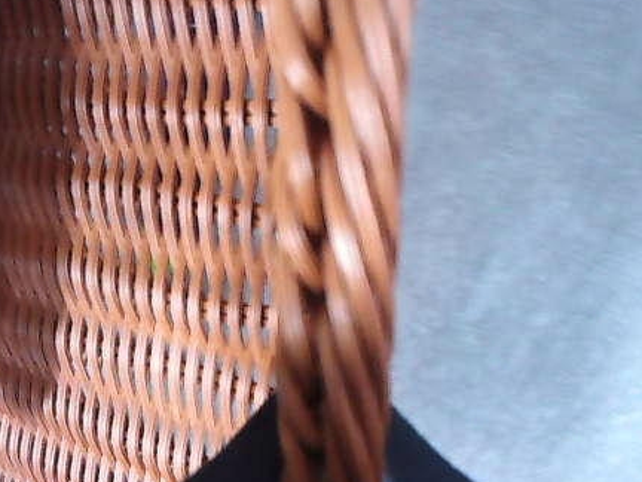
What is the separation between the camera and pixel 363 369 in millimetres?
84

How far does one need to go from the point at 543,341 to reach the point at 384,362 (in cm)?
21.9

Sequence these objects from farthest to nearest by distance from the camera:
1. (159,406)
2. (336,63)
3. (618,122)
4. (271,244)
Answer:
1. (618,122)
2. (159,406)
3. (271,244)
4. (336,63)

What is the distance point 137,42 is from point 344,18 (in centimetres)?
11.4

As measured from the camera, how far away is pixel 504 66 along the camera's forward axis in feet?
0.88

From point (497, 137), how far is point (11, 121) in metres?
0.18

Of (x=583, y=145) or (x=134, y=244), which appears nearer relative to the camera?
(x=134, y=244)

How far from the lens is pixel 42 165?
19.4cm

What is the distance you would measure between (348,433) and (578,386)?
229mm

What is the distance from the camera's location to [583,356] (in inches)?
11.13

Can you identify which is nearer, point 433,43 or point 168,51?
point 168,51

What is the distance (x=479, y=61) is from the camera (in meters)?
0.27

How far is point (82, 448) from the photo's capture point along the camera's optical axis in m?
0.20

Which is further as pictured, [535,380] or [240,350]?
[535,380]

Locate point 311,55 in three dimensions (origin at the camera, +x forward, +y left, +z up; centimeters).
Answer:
(8.1, 0.1, 2.2)

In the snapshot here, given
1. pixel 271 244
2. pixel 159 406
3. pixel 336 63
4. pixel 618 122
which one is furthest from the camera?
pixel 618 122

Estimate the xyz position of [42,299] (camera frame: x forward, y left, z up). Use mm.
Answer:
(199, 82, -17)

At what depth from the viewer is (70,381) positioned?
199mm

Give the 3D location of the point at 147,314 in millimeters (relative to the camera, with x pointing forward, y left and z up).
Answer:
(185, 48, -20)

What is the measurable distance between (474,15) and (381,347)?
21.6cm

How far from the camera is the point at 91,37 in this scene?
0.601 ft

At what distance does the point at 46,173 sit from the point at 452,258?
0.532ft

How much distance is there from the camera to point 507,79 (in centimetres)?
26.9
